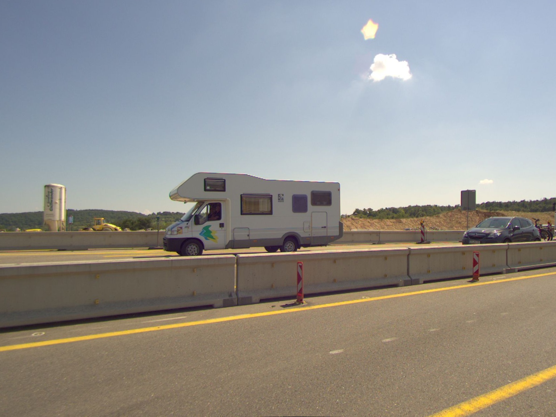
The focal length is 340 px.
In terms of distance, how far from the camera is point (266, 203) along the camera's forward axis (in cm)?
1304

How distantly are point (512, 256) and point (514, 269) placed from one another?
0.36m

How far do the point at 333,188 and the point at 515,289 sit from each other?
26.9 ft

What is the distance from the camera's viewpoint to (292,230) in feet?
43.7

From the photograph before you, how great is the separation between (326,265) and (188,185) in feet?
28.3

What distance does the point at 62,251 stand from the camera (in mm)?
13571

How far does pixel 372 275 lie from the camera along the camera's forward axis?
716cm

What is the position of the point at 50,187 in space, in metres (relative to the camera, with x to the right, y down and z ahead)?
(-33.19, -2.97, 52.34)

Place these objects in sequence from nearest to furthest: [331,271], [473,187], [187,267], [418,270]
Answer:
[187,267], [331,271], [418,270], [473,187]

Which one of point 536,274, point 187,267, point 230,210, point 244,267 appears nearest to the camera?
point 187,267

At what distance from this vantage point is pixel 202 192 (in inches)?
471

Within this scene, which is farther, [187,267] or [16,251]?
[16,251]

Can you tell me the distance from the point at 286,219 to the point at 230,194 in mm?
2364

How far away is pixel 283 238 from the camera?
13.2 meters

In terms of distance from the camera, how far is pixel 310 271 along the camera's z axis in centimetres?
649

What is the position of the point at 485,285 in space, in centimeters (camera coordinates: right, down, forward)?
(477, 169, 755)

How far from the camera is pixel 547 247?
10784 millimetres

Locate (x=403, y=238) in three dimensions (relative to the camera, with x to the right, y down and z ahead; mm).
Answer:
(8133, 1898, 21742)

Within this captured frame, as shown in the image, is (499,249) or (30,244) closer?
(499,249)

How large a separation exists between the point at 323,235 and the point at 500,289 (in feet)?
25.2

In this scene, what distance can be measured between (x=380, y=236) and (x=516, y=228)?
7.91 m

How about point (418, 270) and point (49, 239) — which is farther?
point (49, 239)

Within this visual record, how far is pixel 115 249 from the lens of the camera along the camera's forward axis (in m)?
14.4
